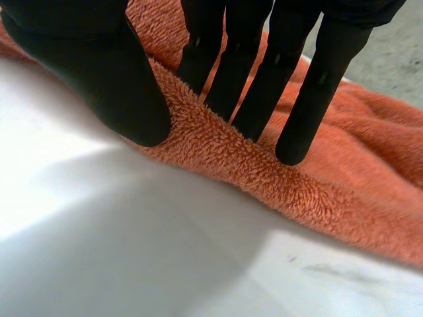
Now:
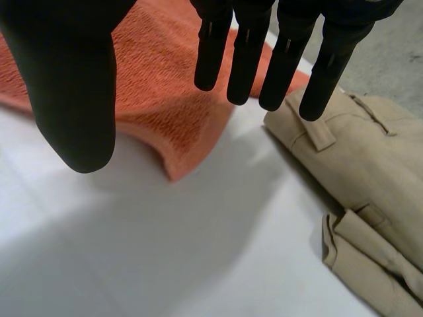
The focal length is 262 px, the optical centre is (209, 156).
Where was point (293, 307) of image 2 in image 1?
out of view
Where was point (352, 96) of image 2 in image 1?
out of view
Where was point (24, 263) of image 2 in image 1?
out of view
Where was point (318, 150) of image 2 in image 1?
out of view
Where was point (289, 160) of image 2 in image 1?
out of view
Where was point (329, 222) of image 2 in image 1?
out of view
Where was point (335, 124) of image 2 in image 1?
out of view
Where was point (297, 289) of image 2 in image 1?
out of view
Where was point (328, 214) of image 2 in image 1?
out of view
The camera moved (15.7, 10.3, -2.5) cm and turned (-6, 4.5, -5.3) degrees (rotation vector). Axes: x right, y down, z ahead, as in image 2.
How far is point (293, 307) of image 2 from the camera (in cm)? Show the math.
Match in image 1: out of view, so can't triangulate
Depth by eye ≈ 12.9 cm
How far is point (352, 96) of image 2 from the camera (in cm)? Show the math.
Match in image 1: out of view, so can't triangulate
Depth by eye ≈ 23.0 cm
